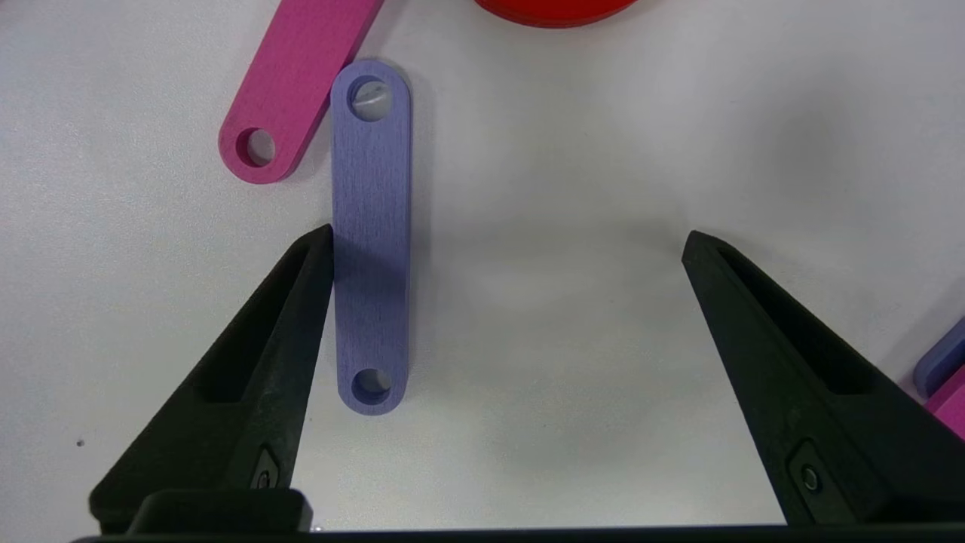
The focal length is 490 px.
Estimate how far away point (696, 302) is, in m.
0.11
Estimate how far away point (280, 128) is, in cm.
9.7
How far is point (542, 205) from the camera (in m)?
0.10
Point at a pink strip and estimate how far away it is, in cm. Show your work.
Position in the image: (320, 27)
Endpoints: (253, 59), (328, 98)
Apparent size = √((328 − 253)² + (98 − 59)²) = 85 px
Real size ≈ 1.6 cm
Distance = focal length × real size / apparent size = 490 × 1.6 / 85 = 9.2 cm
